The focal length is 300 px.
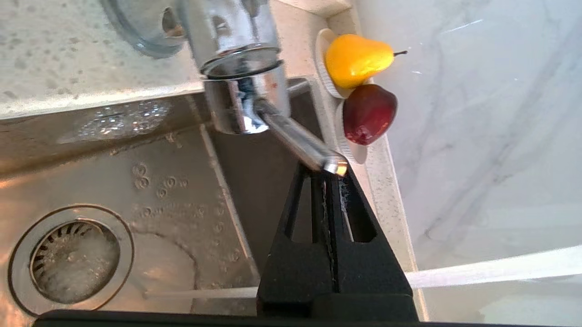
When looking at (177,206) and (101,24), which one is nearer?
(101,24)

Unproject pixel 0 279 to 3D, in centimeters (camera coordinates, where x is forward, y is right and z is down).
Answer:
(27.0, -26.8, 10.3)

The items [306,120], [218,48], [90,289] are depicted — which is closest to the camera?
[218,48]

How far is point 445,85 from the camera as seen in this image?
43.9cm

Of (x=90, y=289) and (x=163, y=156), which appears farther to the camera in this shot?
(x=163, y=156)

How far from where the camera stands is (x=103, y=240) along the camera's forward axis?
1.125ft

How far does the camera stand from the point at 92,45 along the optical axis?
14.2 centimetres

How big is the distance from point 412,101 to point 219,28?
0.400 metres

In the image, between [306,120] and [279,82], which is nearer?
[279,82]

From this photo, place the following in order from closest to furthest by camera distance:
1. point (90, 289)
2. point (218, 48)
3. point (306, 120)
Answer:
1. point (218, 48)
2. point (90, 289)
3. point (306, 120)

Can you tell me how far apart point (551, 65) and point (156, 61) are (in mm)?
470

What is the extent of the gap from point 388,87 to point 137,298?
46.5cm

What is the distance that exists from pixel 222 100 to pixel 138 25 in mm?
67

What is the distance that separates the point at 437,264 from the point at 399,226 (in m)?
0.097

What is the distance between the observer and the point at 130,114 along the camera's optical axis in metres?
0.194

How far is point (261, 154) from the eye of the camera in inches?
18.44

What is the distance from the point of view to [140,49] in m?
0.164

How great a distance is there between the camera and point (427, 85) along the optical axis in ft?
1.478

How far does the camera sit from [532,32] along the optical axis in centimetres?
37.8

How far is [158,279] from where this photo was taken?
15.11 inches

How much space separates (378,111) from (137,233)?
14.01 inches

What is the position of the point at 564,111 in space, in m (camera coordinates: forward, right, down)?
(0.387, 0.362, -0.073)

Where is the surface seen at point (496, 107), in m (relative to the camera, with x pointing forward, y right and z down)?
(0.419, 0.293, -0.085)
